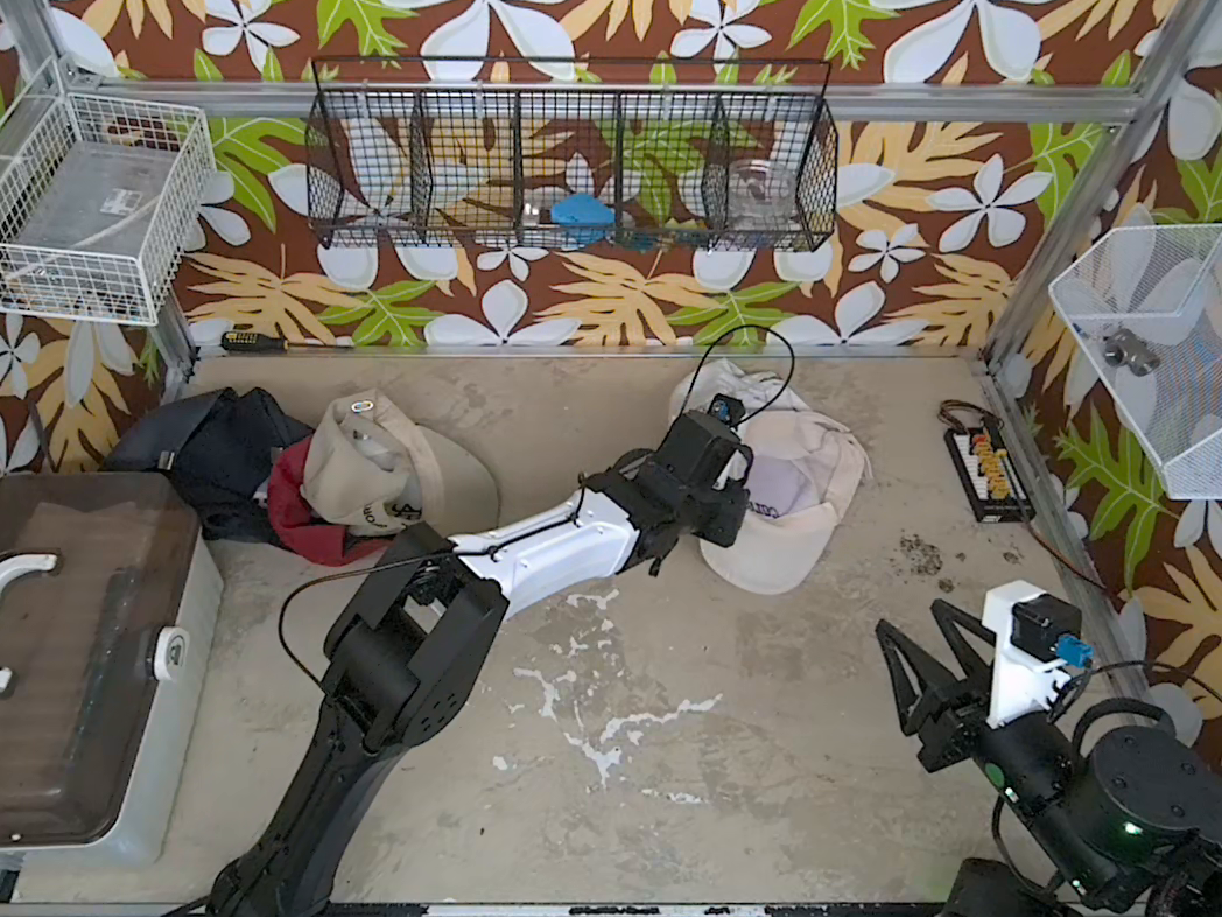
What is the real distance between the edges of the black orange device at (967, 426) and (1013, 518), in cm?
13.3
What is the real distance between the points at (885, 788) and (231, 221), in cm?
100.5
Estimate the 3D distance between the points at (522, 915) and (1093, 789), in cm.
51.6
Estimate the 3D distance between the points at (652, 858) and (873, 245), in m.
0.800
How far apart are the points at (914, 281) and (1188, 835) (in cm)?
86.4
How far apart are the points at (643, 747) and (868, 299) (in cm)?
70.1
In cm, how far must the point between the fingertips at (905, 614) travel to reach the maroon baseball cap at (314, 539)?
57.7
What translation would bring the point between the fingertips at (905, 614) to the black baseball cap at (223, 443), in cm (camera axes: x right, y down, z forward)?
-66.1, -12.7, 37.4
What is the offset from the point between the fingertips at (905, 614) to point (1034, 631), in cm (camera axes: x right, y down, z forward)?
2.3, -1.7, -13.2
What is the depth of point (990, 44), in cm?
92.2
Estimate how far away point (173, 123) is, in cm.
93.9
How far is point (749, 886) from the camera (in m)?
0.805
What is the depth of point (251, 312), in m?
1.216
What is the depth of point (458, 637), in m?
0.554
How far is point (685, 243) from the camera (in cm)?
95.7
